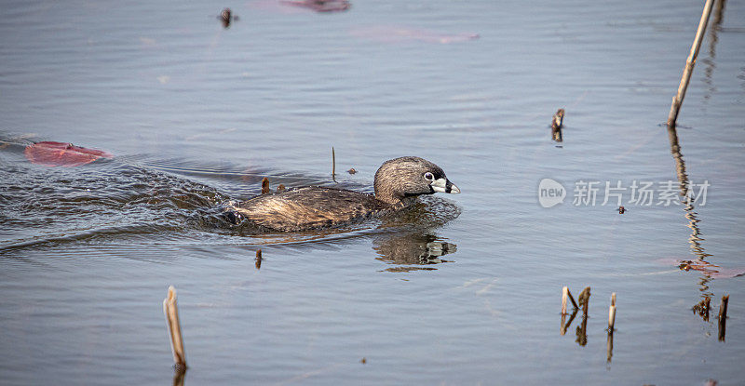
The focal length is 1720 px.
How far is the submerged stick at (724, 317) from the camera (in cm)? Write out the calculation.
Endpoints: (725, 294), (720, 340)
Real span ~ 34.9 cm
Span in pixels = sqrt((725 - 720)**2 + (340 - 294)**2) = 46 px
Depth = focal length * real span / span in pixels = 1720 * 34.9 / 46 = 1305.0 cm
